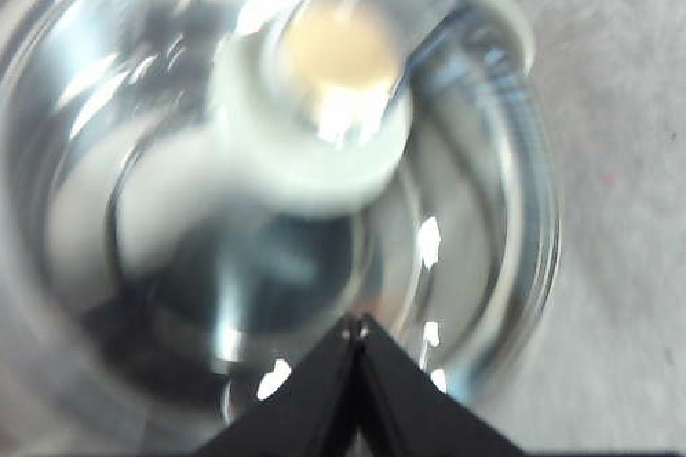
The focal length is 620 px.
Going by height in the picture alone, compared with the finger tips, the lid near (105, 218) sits higher.
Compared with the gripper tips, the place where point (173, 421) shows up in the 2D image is lower.
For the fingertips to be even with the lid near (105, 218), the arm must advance 151 mm.
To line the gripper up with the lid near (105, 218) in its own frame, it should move 114 mm left and 32 mm down.
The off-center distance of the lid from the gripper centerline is 114 mm left.
